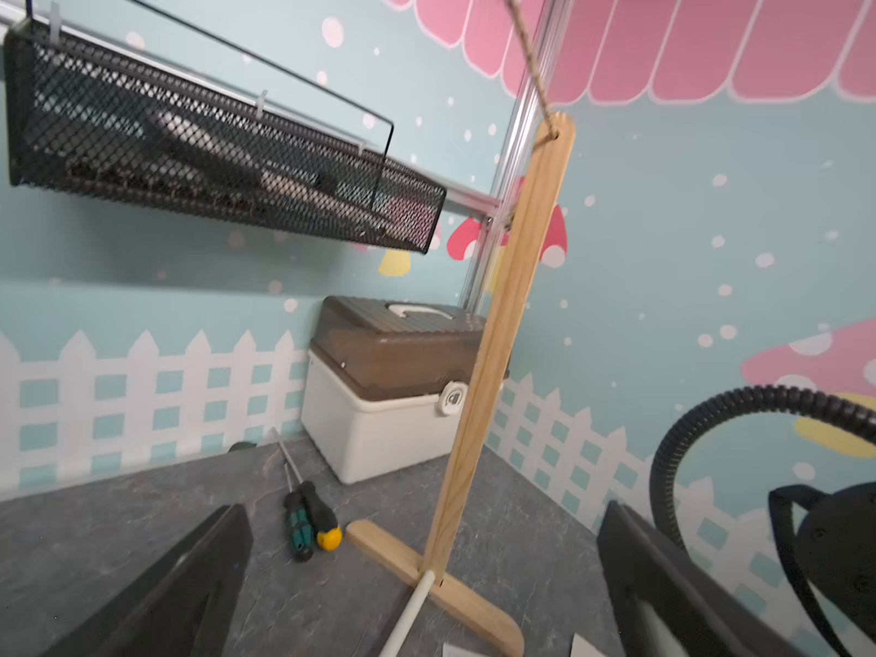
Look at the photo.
**Question:** need to line the fingers up with the white clothespin located at <55, 21>, which way, left or right?
**Answer:** Left

**Question:** I want to know how far the white clothespin located at <55, 21> is from the camera. [cm] No need to be exact. Don't use digits.
**Answer:** Twenty-nine centimetres

**Question:** Give the up/down error between the gripper's forward axis and the white clothespin located at <55, 21>, measured in the wrist camera view. [cm] No need to be exact. Don't use digits.
**Answer:** Fifteen centimetres up

